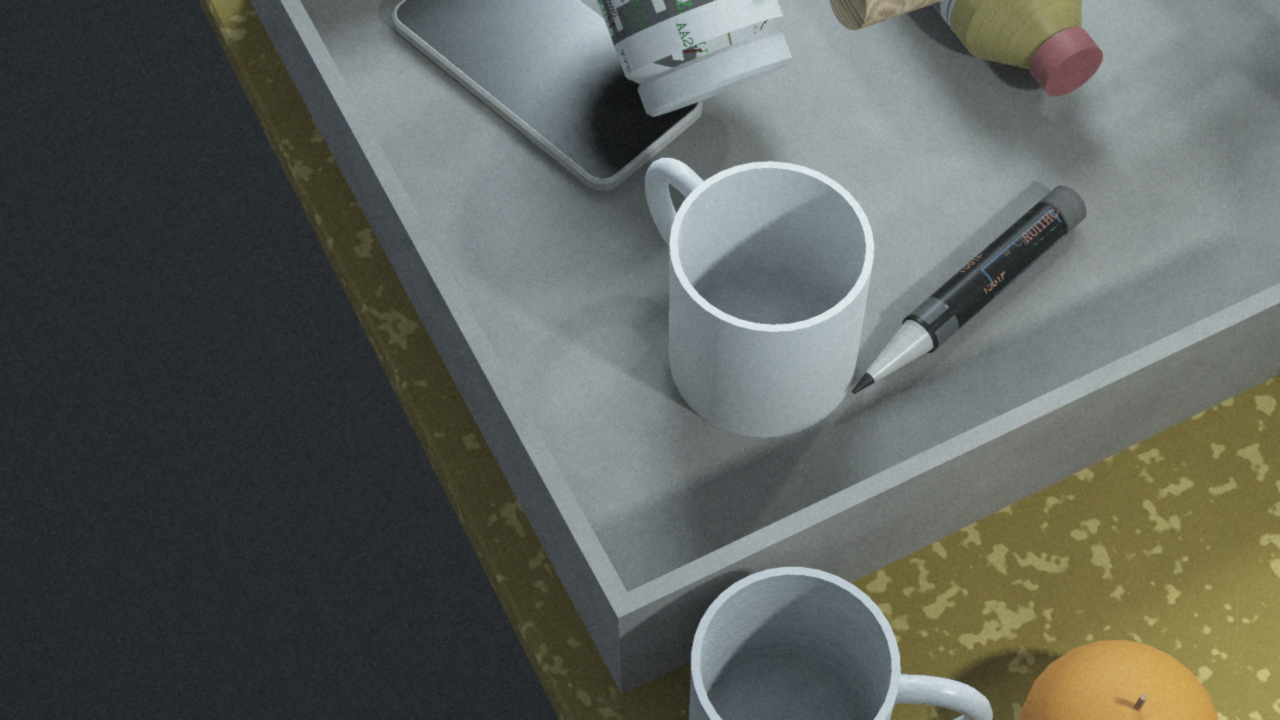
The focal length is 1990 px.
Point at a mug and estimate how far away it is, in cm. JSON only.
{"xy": [762, 274], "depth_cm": 85.9}
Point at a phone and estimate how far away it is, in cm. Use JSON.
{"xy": [547, 79], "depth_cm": 91.2}
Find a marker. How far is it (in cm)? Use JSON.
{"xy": [979, 282], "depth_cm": 84.2}
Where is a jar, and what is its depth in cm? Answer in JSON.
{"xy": [694, 46], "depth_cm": 83.6}
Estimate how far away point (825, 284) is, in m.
0.844
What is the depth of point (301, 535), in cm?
181.0
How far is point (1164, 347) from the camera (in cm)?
76.3
